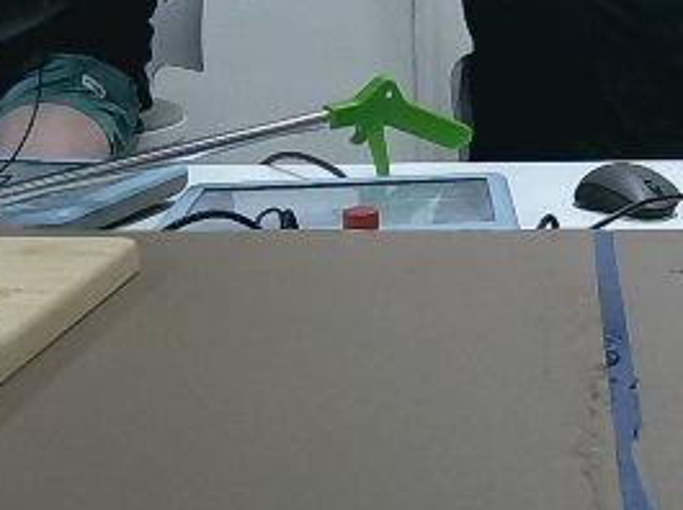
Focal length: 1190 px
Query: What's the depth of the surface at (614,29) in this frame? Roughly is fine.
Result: 1.5 meters.
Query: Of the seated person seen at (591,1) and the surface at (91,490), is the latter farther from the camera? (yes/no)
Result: No.
